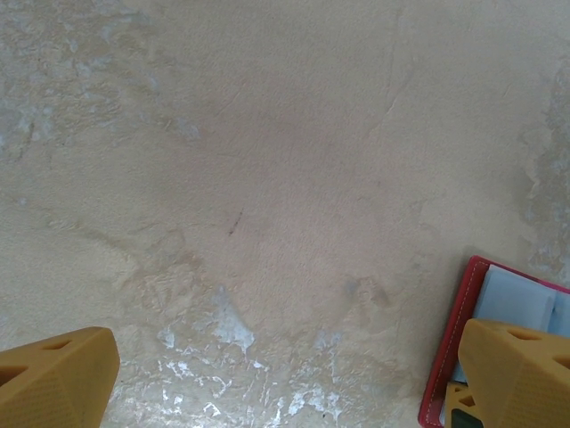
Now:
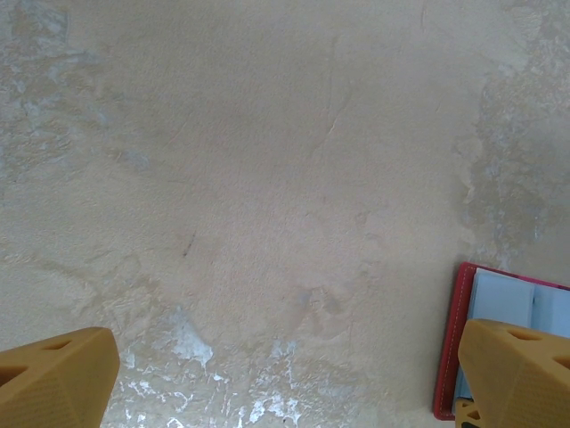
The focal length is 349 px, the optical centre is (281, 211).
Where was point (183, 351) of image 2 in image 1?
[224, 335]
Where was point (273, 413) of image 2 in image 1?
[313, 407]
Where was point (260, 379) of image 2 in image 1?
[301, 370]
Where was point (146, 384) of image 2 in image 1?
[184, 366]
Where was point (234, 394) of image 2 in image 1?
[274, 383]
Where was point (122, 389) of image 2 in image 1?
[160, 368]
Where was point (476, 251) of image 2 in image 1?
[537, 251]
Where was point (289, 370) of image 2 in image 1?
[331, 363]
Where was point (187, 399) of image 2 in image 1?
[225, 384]
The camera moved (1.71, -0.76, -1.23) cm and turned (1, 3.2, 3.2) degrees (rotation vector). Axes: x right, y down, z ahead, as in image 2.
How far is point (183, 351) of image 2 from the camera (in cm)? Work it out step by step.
In image 1: (224, 335)
Lens distortion: small
Without the rotation = (224, 335) rotated by (-1, -3.2, -3.2) degrees = (211, 347)
Disparity in x = 211 − 183 = 28 px
Pixels from centre = 211 − 281 = -70 px
Depth = (focal length × move right − pixels from centre × move ahead) ÷ disparity = (349 × 1.71 − (-70) × (-1.23)) ÷ 28 = (596.79 − 86.1) ÷ 28 = 510.69 ÷ 28 = 18.2 cm
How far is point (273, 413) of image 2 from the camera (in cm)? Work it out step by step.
In image 1: (313, 407)
Lens distortion: small
Without the rotation = (313, 407) rotated by (-1, -3.2, -3.2) degrees = (305, 413)
Disparity in x = 305 − 273 = 32 px
Pixels from centre = 305 − 281 = 24 px
Depth = (focal length × move right − pixels from centre × move ahead) ÷ disparity = (349 × 1.71 − 24 × (-1.23)) ÷ 32 = (596.79 − (-29.52)) ÷ 32 = 626.31 ÷ 32 = 19.6 cm
